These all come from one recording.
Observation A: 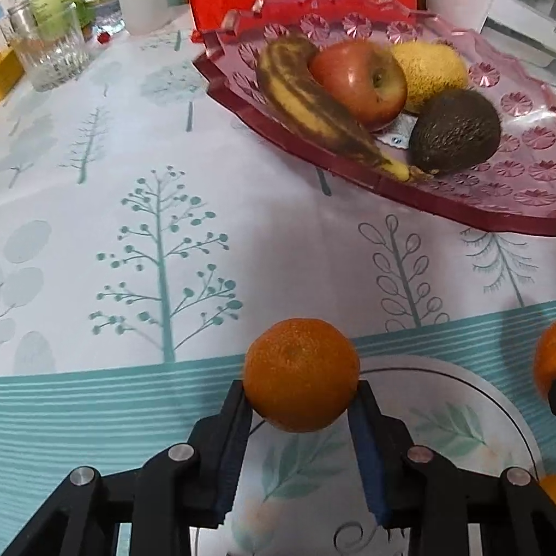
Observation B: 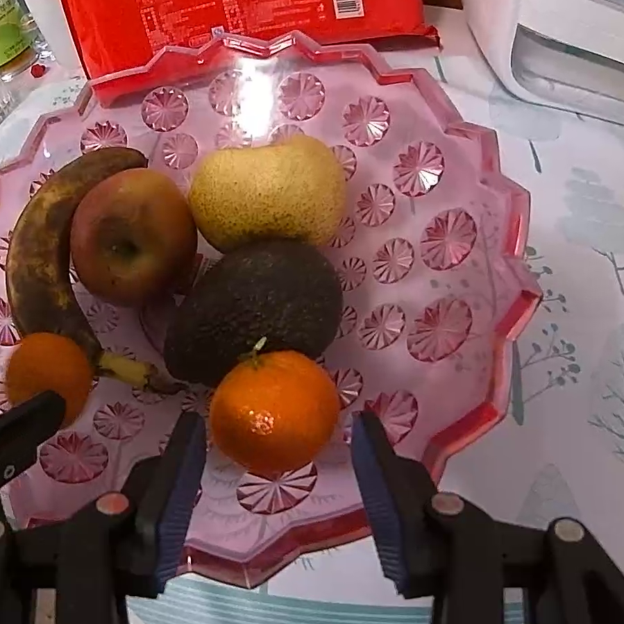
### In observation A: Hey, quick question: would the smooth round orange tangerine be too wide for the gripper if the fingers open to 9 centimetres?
No.

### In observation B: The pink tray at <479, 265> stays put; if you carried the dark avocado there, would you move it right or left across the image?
Right.

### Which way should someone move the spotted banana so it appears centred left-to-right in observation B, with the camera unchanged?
Right.

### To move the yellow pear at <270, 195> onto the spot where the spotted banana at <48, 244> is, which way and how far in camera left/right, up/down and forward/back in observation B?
10.9 centimetres left, 1.5 centimetres down and 1.5 centimetres forward.

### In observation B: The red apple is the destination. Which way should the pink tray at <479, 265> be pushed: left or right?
Left.

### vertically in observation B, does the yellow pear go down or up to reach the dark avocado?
Down.

